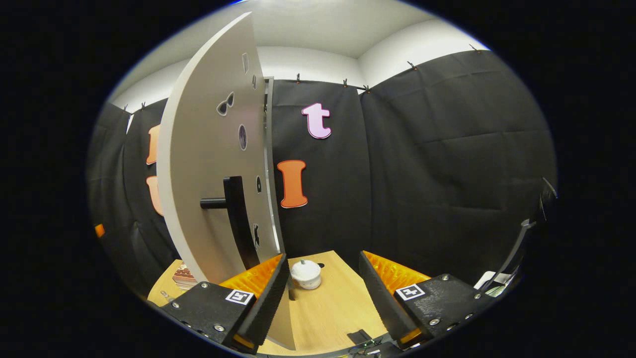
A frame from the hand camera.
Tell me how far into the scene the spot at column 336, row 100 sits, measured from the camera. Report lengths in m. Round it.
1.15 metres.

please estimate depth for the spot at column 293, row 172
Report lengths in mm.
1068 millimetres.

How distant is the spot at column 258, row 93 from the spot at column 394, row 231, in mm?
1212 millimetres.

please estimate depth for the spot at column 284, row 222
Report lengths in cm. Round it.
108 centimetres.

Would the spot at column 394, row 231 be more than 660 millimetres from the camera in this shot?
Yes.

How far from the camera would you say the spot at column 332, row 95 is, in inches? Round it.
45 inches.

